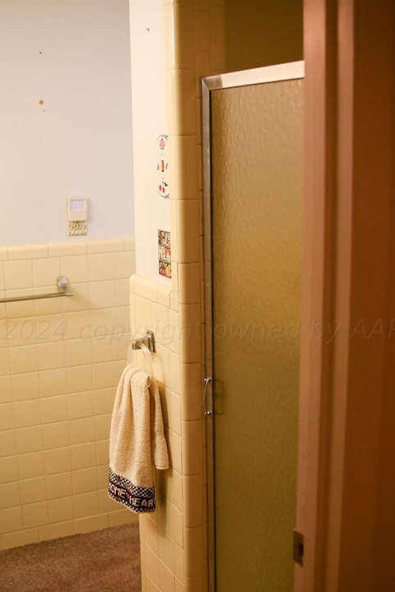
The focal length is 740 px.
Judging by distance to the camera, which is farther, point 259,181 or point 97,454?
point 97,454

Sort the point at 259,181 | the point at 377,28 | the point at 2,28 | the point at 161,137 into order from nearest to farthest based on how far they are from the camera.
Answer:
the point at 377,28, the point at 259,181, the point at 161,137, the point at 2,28

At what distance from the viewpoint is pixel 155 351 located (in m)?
2.23

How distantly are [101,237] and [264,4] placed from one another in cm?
139

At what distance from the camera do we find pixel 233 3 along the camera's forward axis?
2.01 m

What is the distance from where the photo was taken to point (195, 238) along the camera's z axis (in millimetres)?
2009

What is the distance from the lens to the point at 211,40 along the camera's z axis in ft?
6.47

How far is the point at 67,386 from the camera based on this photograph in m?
3.21

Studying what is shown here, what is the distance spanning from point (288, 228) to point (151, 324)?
0.70 m

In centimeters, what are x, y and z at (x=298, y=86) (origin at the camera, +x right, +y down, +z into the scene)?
(21, -44, 158)

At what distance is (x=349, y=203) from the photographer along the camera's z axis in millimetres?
1061

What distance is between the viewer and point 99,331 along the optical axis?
10.6 ft

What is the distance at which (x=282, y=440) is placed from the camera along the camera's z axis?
1761mm

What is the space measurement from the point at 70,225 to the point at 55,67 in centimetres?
63

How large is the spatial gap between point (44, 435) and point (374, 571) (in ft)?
7.29

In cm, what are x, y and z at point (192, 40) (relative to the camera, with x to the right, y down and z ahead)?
(-1, -66, 195)

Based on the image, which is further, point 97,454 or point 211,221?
point 97,454

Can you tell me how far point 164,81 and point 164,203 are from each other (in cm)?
33

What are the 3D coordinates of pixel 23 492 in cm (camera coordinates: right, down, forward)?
(-76, 85, 317)

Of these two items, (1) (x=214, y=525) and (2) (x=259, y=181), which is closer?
(2) (x=259, y=181)

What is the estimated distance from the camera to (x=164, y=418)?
7.25 feet

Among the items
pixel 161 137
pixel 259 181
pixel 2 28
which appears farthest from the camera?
pixel 2 28

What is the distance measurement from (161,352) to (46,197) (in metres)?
1.19
